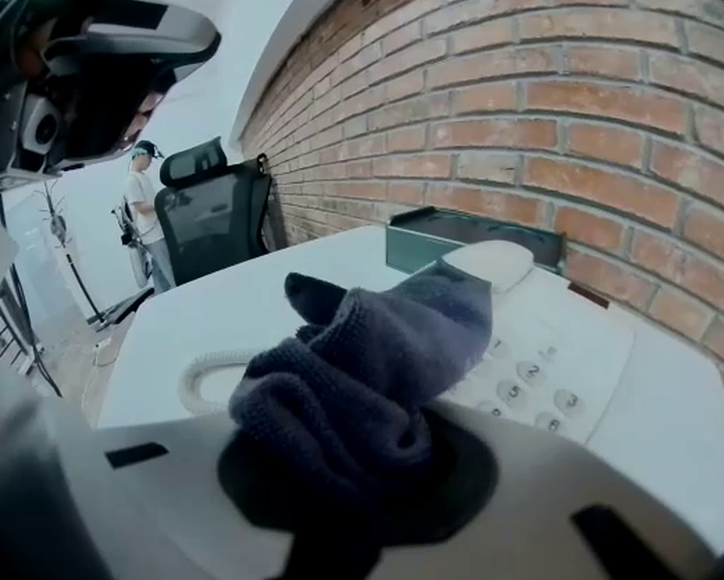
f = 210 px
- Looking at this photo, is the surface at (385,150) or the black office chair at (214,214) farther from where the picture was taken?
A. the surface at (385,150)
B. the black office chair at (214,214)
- B
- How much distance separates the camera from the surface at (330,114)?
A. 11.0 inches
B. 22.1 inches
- B
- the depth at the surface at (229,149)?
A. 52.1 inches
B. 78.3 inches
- B
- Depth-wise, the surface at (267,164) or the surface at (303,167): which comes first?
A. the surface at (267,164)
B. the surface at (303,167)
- B
